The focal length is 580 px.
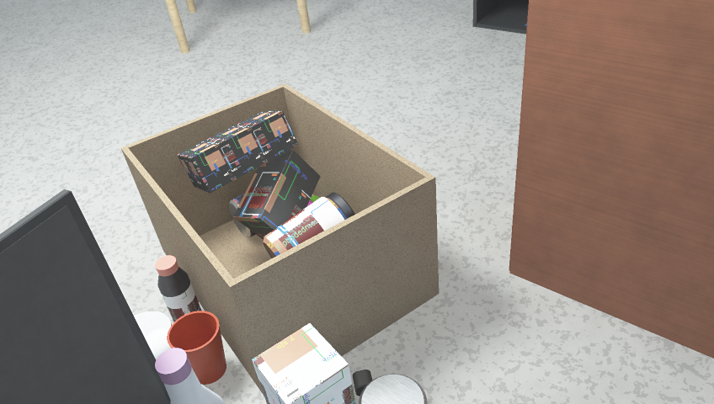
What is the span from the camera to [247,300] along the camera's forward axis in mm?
664

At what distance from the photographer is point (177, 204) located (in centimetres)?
100.7

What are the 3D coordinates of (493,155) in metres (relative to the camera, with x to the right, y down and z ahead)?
(0.277, -0.095, 1.177)

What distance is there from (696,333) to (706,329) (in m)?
0.015

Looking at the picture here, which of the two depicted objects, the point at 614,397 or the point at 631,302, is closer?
the point at 614,397

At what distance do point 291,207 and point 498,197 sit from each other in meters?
0.393

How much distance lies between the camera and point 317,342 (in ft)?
1.890

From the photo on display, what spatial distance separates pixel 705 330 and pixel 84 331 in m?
0.723

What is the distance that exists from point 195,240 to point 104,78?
120.0cm

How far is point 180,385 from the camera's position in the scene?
554 millimetres

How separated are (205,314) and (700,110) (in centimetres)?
64.7

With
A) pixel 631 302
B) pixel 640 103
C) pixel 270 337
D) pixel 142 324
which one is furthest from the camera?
pixel 142 324

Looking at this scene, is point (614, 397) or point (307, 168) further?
point (307, 168)

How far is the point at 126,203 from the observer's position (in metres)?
1.179

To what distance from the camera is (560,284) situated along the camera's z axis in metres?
0.857

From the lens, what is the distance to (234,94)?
1.525 meters

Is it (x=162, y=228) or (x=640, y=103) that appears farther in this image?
(x=162, y=228)

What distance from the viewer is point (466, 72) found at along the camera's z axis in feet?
4.868

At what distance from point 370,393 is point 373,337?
12.1 cm

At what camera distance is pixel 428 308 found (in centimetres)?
87.4

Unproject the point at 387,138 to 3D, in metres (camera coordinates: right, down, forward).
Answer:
(0.067, -0.139, 1.271)

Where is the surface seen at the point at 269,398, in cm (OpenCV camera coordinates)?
(-8.7, 19.7, 58.3)

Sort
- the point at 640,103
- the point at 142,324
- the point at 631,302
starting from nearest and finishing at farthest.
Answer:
the point at 640,103 < the point at 631,302 < the point at 142,324
